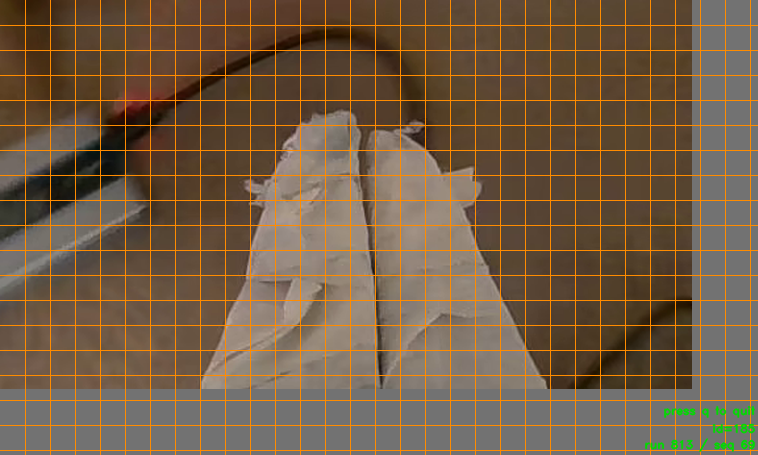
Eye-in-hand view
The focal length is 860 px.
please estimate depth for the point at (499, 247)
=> 74.2 centimeters.
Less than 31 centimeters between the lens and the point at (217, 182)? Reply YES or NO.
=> NO.
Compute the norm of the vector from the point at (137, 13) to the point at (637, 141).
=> 45.8 centimeters.
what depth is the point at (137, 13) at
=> 75.0 centimeters.
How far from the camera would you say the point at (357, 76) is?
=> 75.8 centimeters.
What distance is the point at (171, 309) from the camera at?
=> 70.0 centimeters.
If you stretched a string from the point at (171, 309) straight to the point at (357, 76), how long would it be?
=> 25.9 centimeters.
